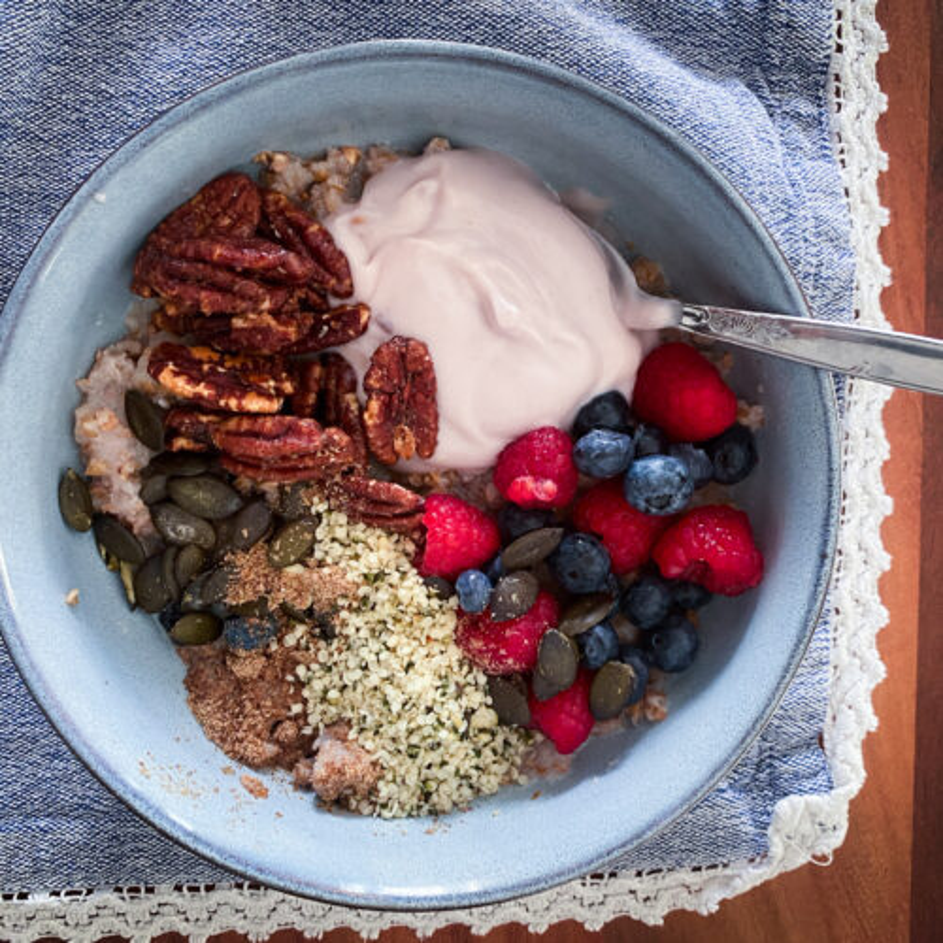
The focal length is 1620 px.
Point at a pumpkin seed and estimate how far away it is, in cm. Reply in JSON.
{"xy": [204, 496], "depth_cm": 31.2}
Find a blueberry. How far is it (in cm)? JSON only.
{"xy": [659, 485], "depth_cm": 30.2}
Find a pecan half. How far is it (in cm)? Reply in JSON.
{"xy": [221, 378], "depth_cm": 30.6}
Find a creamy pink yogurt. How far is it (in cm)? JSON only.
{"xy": [493, 297], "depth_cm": 30.8}
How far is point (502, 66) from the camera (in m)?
0.297
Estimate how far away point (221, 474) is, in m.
0.315
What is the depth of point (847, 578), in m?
0.329
